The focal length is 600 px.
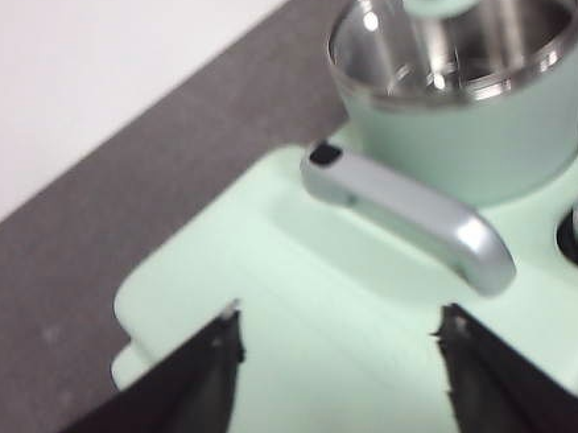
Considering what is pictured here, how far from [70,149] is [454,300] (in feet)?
1.69

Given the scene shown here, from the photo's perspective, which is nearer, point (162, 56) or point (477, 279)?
point (477, 279)

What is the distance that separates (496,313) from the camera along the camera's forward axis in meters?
0.28

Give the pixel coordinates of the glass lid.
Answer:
[455, 28]

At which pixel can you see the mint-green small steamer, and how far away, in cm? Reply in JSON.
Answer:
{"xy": [470, 122], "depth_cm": 31.6}

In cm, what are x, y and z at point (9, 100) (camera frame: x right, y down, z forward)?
(-27.6, -11.6, 62.0)

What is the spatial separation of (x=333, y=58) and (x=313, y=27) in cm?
34.7

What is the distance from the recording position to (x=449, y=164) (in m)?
0.34

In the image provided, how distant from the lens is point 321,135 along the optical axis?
0.56m

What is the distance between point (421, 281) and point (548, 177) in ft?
0.39

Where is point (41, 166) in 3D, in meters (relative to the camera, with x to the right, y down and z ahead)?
(-0.263, -0.054, 0.668)

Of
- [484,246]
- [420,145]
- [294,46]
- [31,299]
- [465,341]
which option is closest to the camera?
[465,341]

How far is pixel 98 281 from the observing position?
541mm

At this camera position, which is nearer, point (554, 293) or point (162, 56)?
point (554, 293)

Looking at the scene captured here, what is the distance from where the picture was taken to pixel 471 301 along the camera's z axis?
0.947 feet

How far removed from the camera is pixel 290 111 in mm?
604

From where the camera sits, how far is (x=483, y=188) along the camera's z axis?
35.3 centimetres

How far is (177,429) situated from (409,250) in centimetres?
24.7

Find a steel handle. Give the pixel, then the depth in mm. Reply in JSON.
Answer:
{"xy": [417, 214], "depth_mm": 289}

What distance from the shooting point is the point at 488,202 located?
1.184ft
